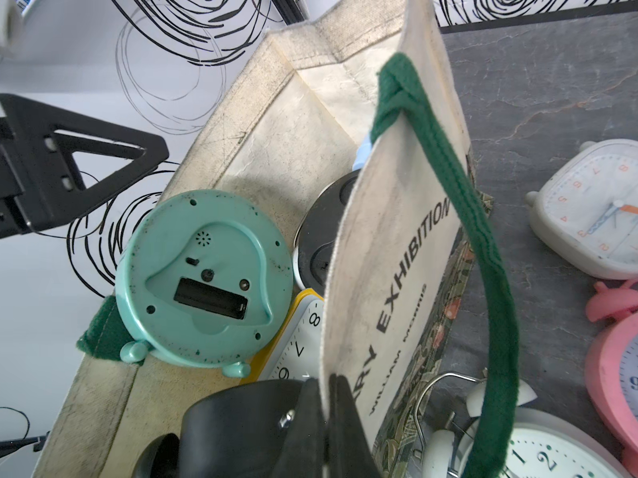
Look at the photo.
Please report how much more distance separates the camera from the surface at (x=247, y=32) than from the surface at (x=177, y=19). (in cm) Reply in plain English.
Relative to the surface at (x=177, y=19), the surface at (x=247, y=32) is further back by 8.2 cm.
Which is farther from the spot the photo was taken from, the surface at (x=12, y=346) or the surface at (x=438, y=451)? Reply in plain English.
For the surface at (x=12, y=346) versus the surface at (x=438, y=451), the deeper object is the surface at (x=12, y=346).
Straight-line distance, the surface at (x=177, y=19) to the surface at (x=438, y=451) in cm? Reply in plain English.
In the real scene, the surface at (x=177, y=19) and the surface at (x=438, y=451) are separated by 69.7 cm, point to point.
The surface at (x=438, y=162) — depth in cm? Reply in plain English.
The range from the camera to the surface at (x=438, y=162) is 9.8 cm.
